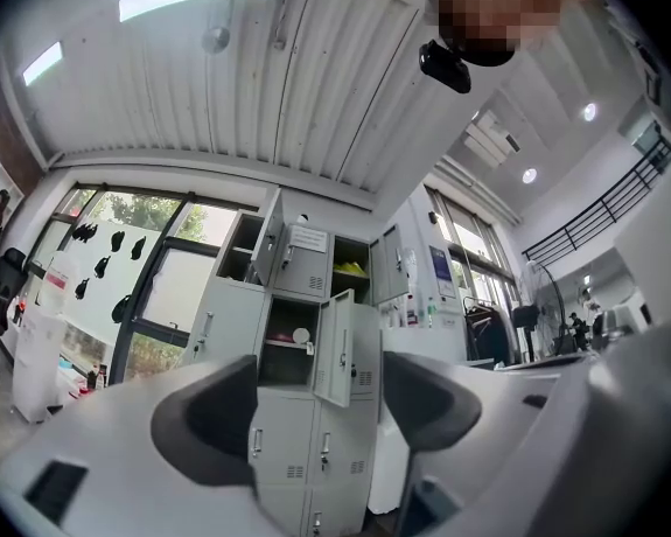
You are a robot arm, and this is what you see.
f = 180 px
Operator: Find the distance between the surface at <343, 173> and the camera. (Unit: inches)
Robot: Roughly 73 inches
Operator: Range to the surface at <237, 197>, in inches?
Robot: Roughly 69 inches
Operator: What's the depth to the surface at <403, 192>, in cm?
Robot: Roughly 173 centimetres
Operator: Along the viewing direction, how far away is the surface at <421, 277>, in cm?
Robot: Roughly 190 centimetres
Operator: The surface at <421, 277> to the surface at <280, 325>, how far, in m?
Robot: Roughly 1.59 metres
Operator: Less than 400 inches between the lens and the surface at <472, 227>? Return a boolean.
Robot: True
